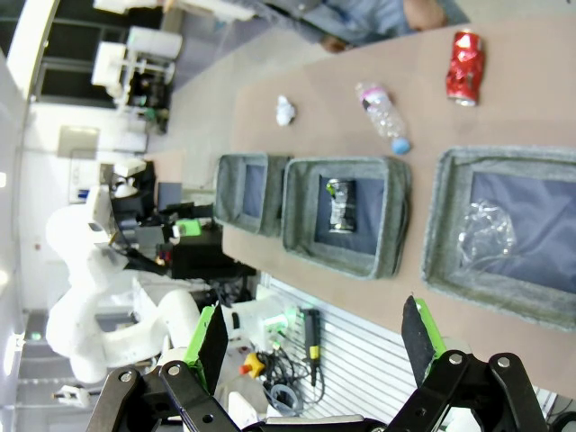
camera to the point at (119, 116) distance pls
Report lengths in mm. Roughly 5874 mm from the viewpoint.
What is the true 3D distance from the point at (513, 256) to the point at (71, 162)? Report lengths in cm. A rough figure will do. Estimated: 686 cm.
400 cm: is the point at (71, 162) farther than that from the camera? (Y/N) Y.
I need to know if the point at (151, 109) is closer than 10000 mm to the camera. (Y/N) Y.
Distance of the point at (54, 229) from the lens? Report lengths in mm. Depth: 534 mm.
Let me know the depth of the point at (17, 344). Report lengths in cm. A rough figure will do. I'd estimate 375 cm.
